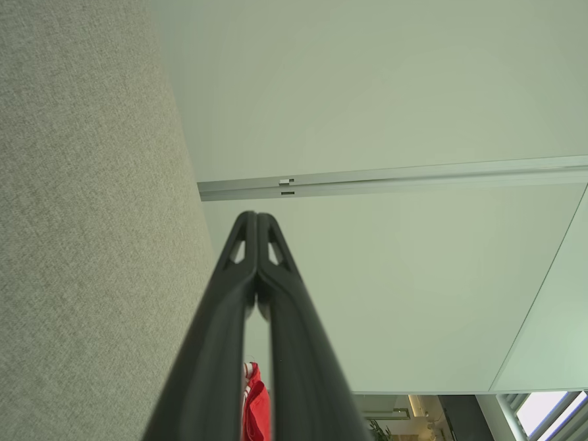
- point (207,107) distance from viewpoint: 58 cm
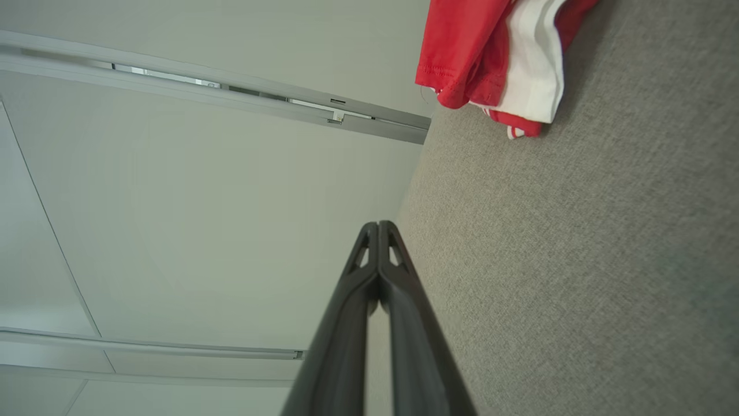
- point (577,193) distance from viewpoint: 14 cm
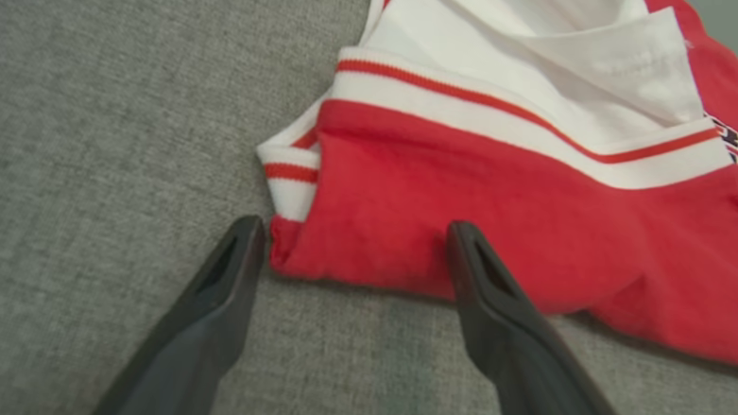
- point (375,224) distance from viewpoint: 10 cm
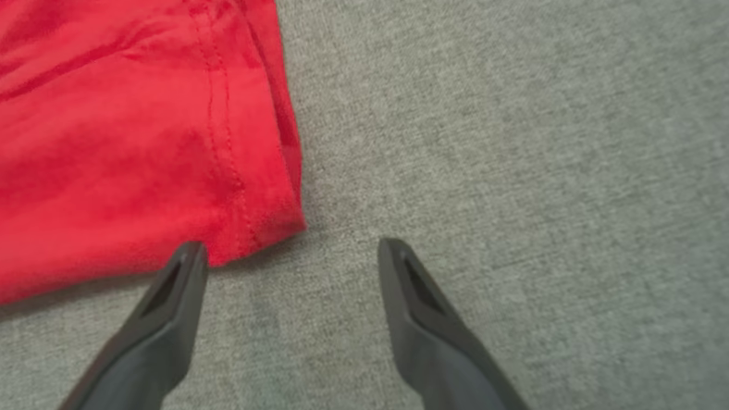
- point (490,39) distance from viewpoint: 13 cm
